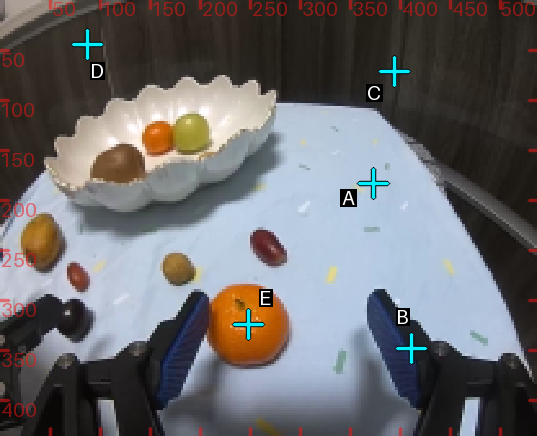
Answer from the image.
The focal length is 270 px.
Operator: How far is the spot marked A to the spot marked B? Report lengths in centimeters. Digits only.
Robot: 21.5
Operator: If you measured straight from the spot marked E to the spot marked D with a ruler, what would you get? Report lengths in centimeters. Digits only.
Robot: 62.0
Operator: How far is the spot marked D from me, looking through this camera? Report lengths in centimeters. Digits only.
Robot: 38.6
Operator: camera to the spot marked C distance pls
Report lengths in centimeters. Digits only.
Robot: 38.1
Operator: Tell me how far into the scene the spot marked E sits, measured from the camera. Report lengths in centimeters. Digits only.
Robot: 12.4
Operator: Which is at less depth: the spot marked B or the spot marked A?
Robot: spot marked B
